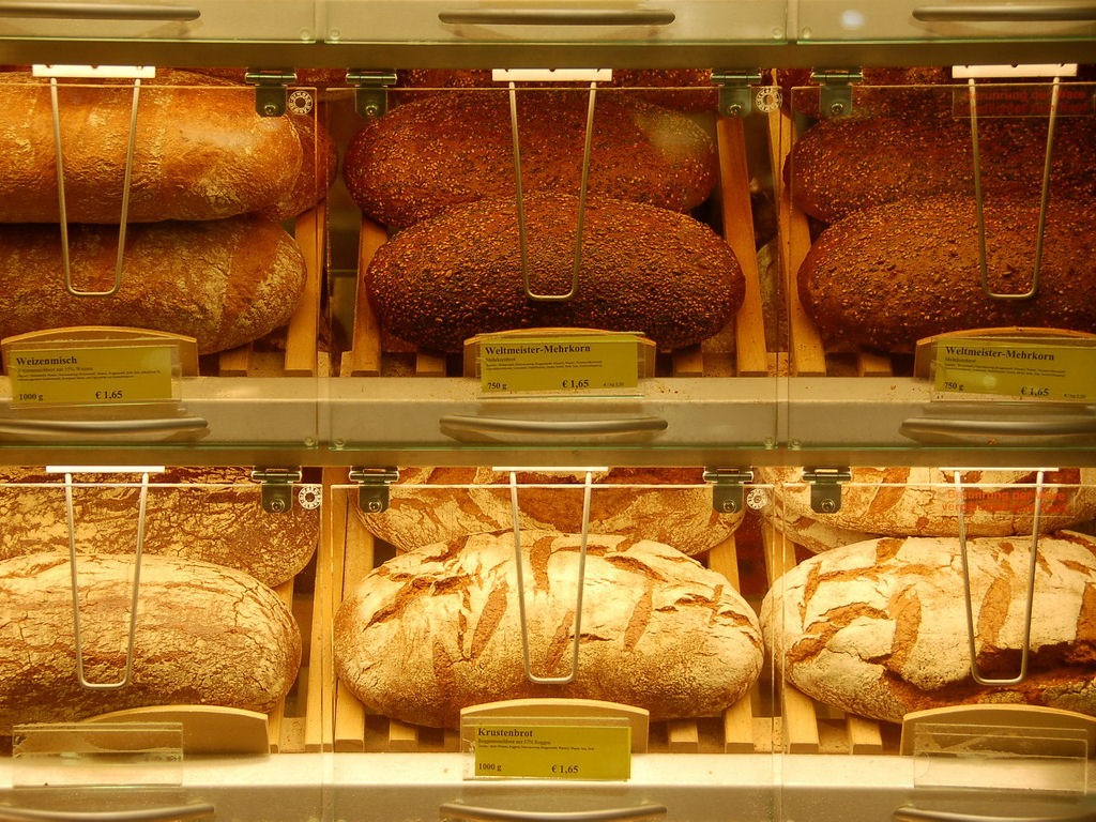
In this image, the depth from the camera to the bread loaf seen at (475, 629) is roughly 106.6 cm.
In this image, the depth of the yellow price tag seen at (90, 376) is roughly 97.8 cm.
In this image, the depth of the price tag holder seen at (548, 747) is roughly 101.1 cm.
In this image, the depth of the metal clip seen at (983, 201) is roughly 101.4 cm.
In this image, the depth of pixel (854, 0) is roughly 95.4 cm.
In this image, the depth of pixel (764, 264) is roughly 106.7 cm.
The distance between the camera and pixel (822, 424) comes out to 99.2 cm.
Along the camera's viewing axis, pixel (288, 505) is 104.6 cm out.
